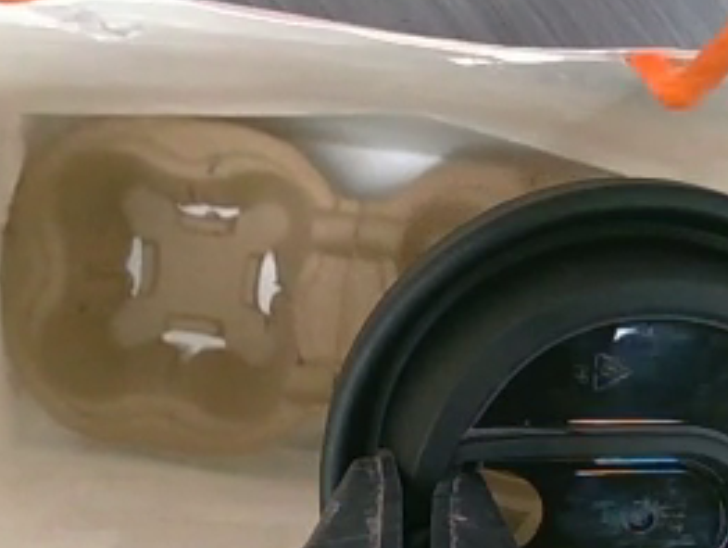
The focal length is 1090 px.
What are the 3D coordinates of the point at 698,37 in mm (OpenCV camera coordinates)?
(118, -83, 383)

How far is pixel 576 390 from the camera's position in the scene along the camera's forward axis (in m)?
0.143

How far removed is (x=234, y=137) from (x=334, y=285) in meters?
0.061

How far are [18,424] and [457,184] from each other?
0.169 meters

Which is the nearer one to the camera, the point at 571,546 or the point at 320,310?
the point at 571,546

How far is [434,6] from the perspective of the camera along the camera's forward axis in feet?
1.261

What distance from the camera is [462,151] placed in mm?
380

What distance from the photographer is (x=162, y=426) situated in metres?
0.381

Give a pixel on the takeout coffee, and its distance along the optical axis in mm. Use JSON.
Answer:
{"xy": [665, 440], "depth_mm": 140}

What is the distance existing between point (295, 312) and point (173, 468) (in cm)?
7.0

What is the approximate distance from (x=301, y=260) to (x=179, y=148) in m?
0.056

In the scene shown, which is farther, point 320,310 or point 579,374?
point 320,310

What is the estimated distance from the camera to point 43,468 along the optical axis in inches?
13.52

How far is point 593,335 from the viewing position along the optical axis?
141 mm

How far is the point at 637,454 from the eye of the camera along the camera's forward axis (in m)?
0.140

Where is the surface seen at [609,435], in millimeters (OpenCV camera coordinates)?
(32, 21, 141)

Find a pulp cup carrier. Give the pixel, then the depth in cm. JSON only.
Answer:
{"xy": [179, 287], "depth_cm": 39.1}

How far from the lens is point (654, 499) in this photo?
0.145 m
